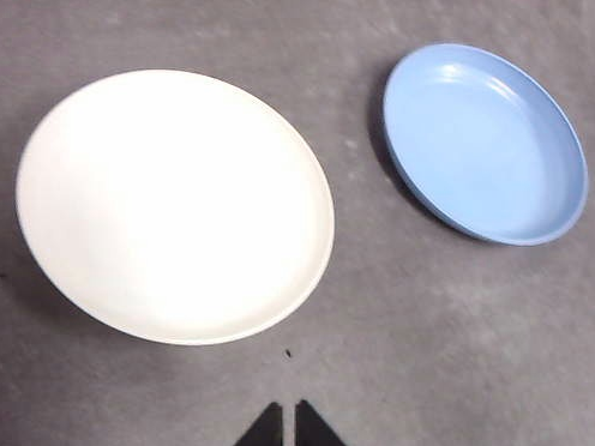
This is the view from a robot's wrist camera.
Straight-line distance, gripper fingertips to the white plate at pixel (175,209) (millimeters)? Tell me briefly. About 281mm straight-line.
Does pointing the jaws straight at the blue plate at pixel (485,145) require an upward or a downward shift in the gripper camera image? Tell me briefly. I'd say up.
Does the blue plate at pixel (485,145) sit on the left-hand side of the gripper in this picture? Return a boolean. false
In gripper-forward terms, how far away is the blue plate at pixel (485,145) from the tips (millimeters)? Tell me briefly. I'd say 403mm.
